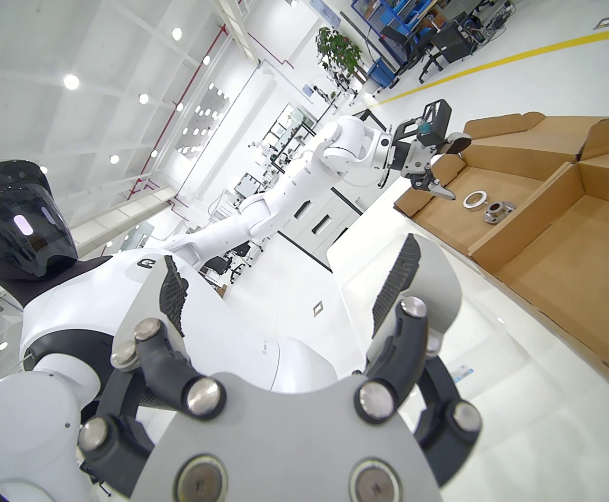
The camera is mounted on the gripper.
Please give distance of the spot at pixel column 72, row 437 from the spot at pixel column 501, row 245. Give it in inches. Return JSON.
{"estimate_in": 26.0}
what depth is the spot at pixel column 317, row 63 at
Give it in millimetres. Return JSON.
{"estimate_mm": 5055}
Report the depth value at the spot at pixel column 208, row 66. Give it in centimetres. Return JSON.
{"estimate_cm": 530.1}
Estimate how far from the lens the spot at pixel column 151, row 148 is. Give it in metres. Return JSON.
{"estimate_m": 5.653}
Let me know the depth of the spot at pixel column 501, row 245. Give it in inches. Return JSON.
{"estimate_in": 14.2}
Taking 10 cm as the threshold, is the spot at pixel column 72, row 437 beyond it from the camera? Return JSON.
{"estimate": true}
